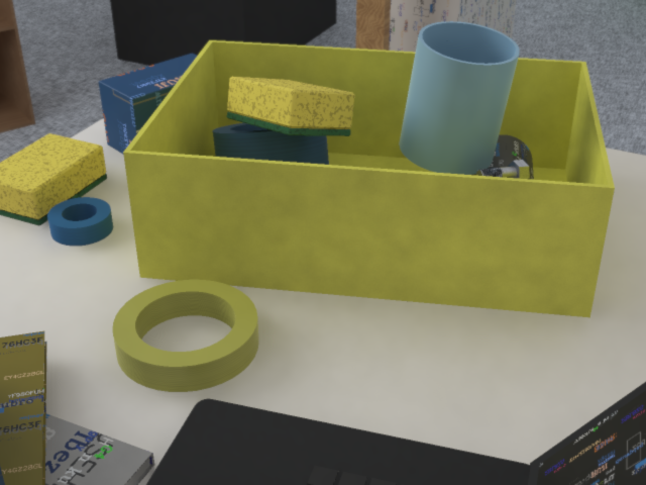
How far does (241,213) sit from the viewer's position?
0.740 metres

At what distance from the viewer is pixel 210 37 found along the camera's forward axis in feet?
9.073

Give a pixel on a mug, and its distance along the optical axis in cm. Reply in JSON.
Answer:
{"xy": [457, 97], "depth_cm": 76.8}

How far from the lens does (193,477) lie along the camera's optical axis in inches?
22.84

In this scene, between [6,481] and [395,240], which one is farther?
[395,240]

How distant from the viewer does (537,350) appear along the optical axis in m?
0.705

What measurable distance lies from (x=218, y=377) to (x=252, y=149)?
0.257 meters

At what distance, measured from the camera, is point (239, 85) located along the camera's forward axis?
830 millimetres

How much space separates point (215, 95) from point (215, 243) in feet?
0.860

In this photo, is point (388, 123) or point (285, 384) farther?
point (388, 123)

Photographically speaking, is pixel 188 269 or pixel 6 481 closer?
pixel 6 481

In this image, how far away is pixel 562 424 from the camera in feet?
2.083

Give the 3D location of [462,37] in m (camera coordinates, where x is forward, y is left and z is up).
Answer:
(0.826, -0.127, 0.185)

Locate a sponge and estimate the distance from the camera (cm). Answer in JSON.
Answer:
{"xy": [41, 178], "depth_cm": 86.4}

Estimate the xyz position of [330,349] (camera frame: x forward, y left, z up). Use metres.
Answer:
(0.707, -0.006, -0.082)

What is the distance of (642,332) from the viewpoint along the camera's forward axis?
0.722 meters

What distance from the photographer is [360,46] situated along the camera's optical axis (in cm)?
223.2

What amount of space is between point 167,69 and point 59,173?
192 mm

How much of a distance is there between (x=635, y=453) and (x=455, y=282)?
27.1 cm
